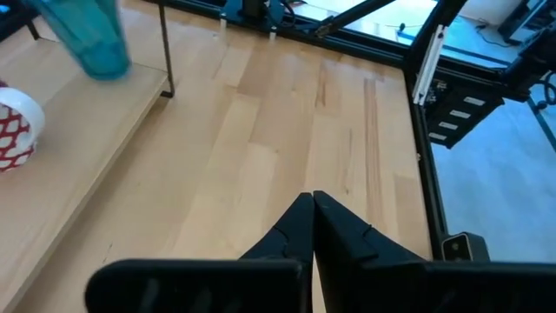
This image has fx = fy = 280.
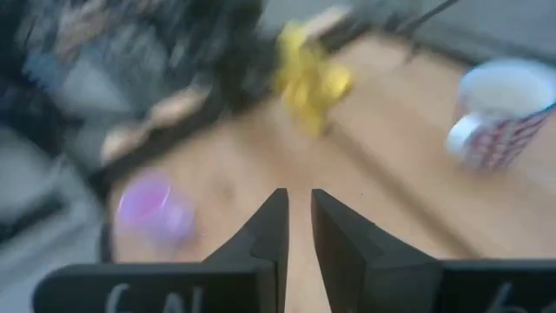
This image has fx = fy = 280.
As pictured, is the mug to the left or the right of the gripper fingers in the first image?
left
